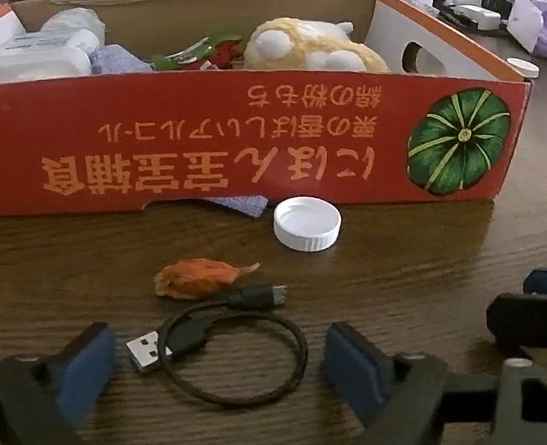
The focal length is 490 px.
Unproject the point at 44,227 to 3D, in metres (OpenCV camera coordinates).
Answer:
(-0.110, 0.003, 0.219)

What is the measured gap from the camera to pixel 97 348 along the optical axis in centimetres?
12.7

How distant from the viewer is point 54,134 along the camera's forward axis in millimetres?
196

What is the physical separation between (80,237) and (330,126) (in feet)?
0.415

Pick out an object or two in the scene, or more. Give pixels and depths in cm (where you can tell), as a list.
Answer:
- white cap (307, 222): 22.0 cm
- coiled black USB cable (231, 355)
- plush toy (314, 48): 30.4 cm
- orange dried scrap (198, 278): 18.4 cm
- red cardboard box (198, 162): 21.7 cm

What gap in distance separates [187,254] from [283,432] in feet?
0.310

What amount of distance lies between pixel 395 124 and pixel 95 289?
152 mm

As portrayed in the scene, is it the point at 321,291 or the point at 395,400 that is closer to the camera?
the point at 395,400

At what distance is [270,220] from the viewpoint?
0.768ft

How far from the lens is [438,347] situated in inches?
7.00

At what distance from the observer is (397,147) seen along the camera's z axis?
22.8cm

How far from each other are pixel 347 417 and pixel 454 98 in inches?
5.93

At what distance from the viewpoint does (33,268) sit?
197mm

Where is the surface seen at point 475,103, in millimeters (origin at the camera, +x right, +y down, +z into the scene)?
(100, -57, 220)

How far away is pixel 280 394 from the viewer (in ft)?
0.512

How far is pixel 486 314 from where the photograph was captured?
0.574 feet

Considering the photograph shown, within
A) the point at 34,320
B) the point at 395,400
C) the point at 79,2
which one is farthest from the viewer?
the point at 79,2

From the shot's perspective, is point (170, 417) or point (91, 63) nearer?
point (170, 417)
